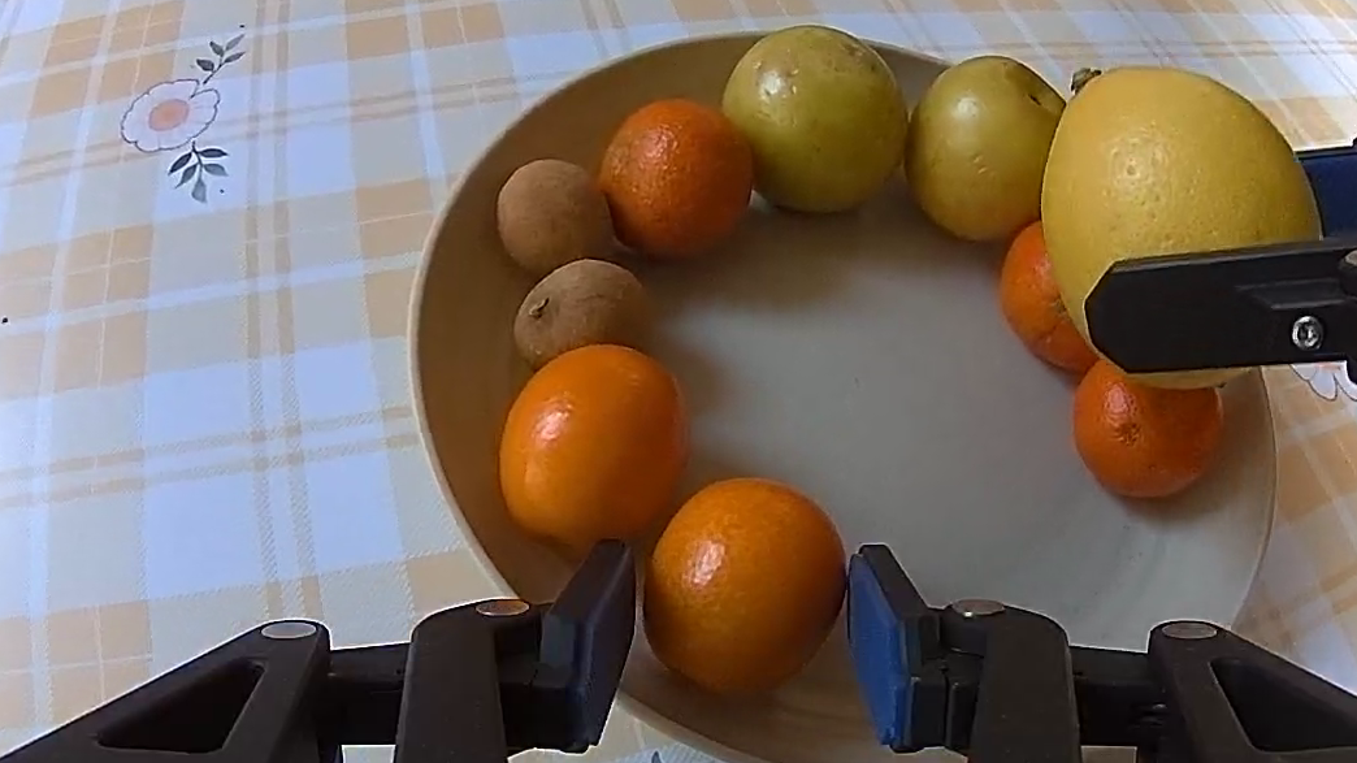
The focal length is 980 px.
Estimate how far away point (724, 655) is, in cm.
14.2
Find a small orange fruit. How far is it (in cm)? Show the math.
Location: (676, 168)
Endpoints: (675, 99), (675, 258)
Span in pixels = 258 - 99 = 159 px
True span: about 3.6 cm
Distance from the camera = focal length * true span / span in pixels = 980 * 3.6 / 159 = 22.2 cm
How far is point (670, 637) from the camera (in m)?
0.14
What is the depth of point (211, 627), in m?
0.17
